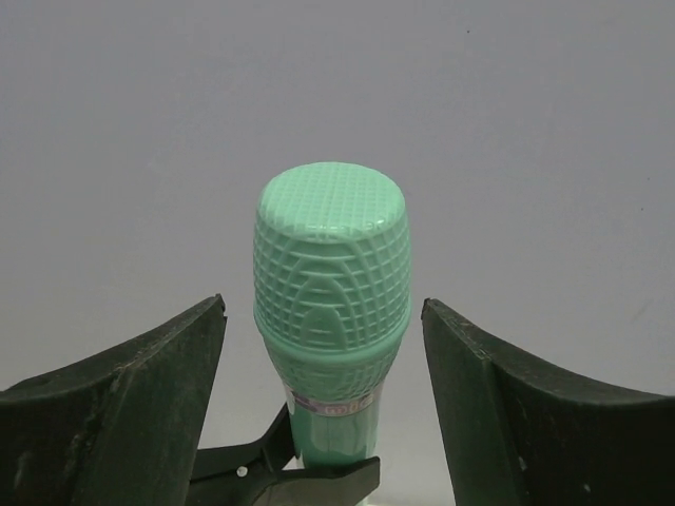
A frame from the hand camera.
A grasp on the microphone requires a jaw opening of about 42 millimetres.
